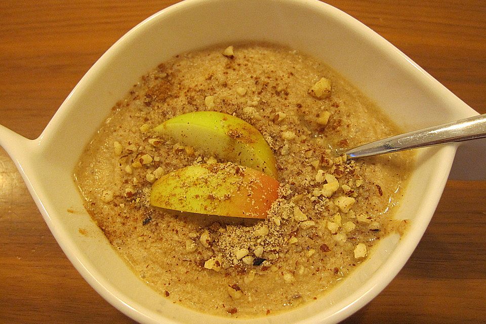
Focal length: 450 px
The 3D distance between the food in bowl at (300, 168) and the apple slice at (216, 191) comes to 4.2 cm.
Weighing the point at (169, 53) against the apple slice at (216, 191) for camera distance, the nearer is the apple slice at (216, 191).
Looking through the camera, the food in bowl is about 21.1 cm away.
